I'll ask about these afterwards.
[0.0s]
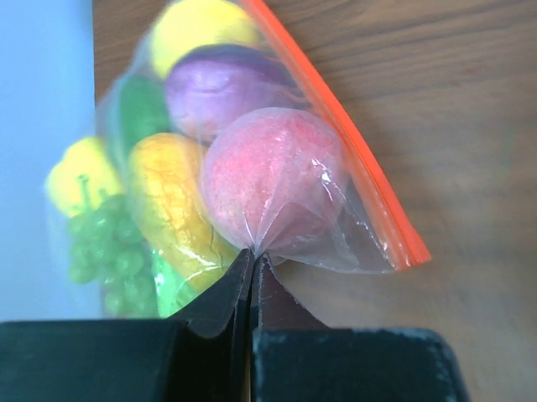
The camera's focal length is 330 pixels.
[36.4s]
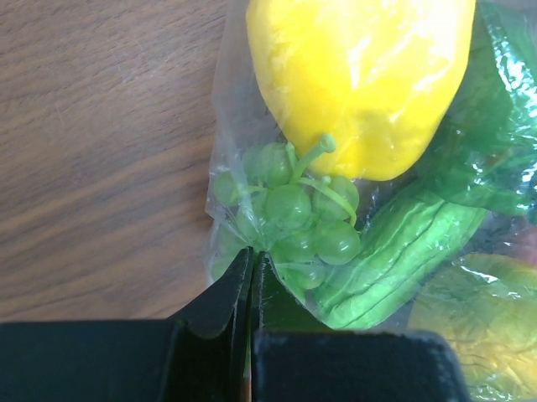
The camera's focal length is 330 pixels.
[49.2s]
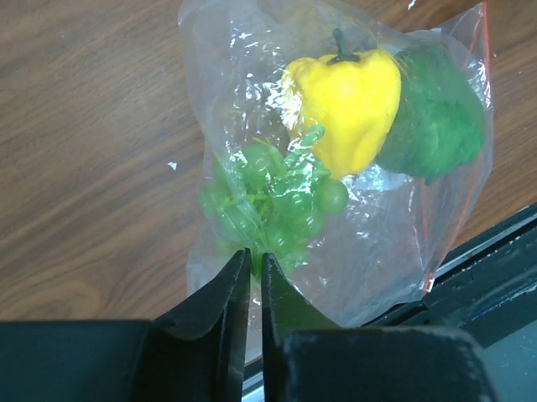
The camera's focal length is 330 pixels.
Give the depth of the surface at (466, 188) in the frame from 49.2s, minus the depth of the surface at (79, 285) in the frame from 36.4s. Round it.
11 cm

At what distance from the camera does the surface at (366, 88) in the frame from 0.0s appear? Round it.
About 22 cm

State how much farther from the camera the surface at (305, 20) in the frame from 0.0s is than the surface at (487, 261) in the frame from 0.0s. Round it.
About 5 cm

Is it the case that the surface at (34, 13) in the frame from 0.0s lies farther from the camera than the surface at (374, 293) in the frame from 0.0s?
Yes

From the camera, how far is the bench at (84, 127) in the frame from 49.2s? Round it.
About 26 cm

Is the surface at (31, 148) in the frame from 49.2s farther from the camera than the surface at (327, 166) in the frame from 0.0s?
Yes

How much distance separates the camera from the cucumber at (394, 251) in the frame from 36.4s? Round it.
About 16 cm

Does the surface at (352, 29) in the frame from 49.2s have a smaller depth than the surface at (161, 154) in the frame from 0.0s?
No

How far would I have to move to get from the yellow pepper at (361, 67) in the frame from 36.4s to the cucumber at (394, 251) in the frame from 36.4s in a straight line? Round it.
About 9 cm

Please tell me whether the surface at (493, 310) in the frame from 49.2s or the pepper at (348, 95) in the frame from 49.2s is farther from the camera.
The surface at (493, 310) in the frame from 49.2s

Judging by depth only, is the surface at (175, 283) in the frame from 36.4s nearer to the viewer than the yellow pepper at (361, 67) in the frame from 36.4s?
No

